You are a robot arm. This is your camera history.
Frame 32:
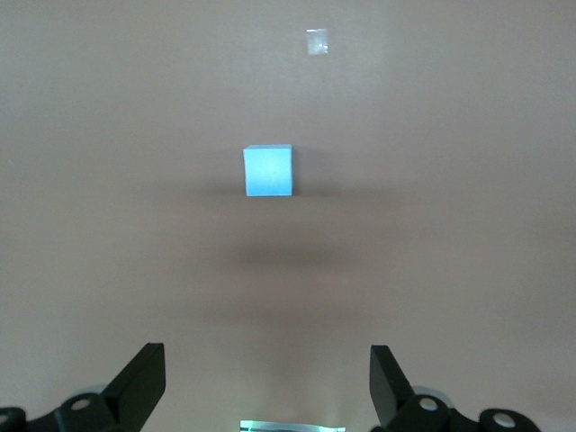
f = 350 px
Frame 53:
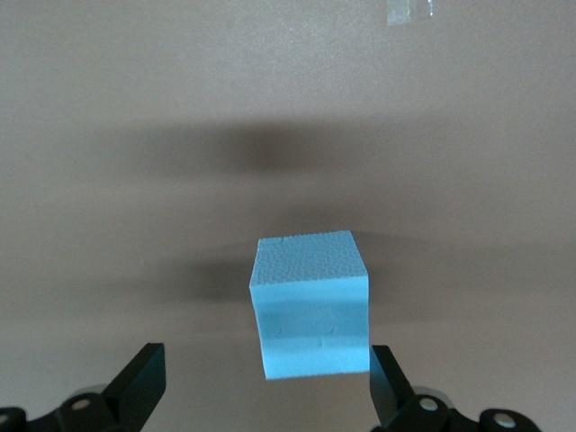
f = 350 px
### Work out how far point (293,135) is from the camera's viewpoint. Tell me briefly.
Point (293,135) appears at a camera distance of 0.209 m.

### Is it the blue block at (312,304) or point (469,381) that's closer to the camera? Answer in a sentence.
From the camera's viewpoint, the closer of the blue block at (312,304) and point (469,381) is the blue block at (312,304).

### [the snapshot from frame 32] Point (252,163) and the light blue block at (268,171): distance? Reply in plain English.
Straight-line distance, point (252,163) to the light blue block at (268,171): 0.023 m.

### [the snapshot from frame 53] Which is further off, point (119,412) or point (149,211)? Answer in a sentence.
Looking at point (119,412) and point (149,211), the one further back is point (149,211).

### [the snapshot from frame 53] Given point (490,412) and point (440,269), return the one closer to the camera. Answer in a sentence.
In the depth comparison of point (490,412) and point (440,269), the closer one is point (490,412).

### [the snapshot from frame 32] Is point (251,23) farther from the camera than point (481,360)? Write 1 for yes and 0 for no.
0

